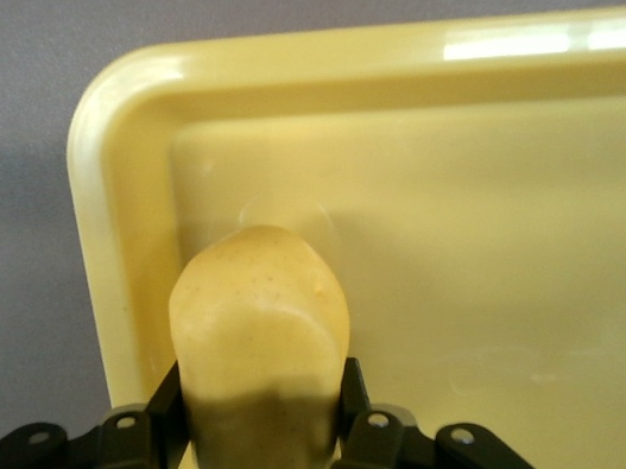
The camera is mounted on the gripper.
Looking through the camera, the small oblong yellow-orange potato located at column 259, row 353 is about 127 mm away.
The range from the camera to the spot at pixel column 512, row 153 is 179 mm.
The 3D distance between the small oblong yellow-orange potato located at column 259, row 353 and the spot at pixel column 608, row 247 comes to 148 mm.
